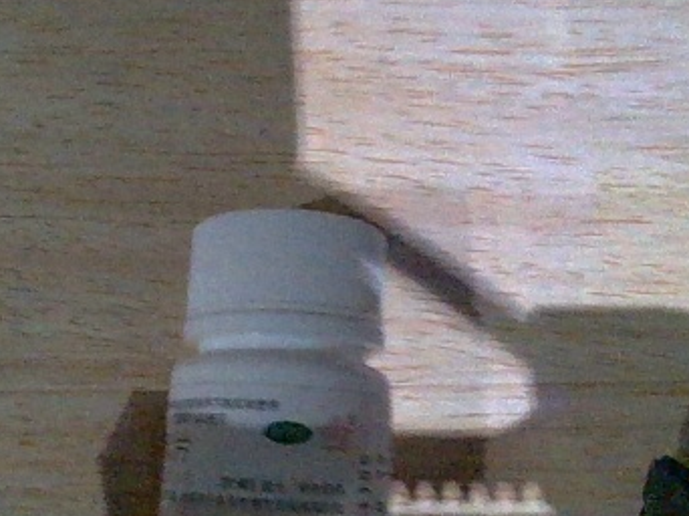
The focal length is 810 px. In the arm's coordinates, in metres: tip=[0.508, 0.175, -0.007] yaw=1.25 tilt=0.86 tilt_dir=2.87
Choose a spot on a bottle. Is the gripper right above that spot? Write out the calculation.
Bottle: at (272, 482)
Where the gripper would land: (311, 489)
Gap right in the image ~ -0.005 m
Gap up in the image ~ -0.001 m
Image right, in the arm's axes = (cos(yaw), sin(yaw)) = (cos(1.25), sin(1.25)) = (0.315, 0.949)
Image up, in the arm's axes = (-sin(yaw), cos(yaw)) = (-0.949, 0.315)
Move = gap right * image right + gap up * image up = -0.005 * (0.315, 0.949) + (-0.001) * (-0.949, 0.315) = (-0.001, -0.005) m
Target = tip + move = (0.508, 0.175) + (-0.001, -0.005) = (0.507, 0.170) m
Length of the move = sqrt((-0.001)**2 + (-0.005)**2) = 0.005 m
Lined up (within 0.02 m)? 0.005 < 0.02, so yes
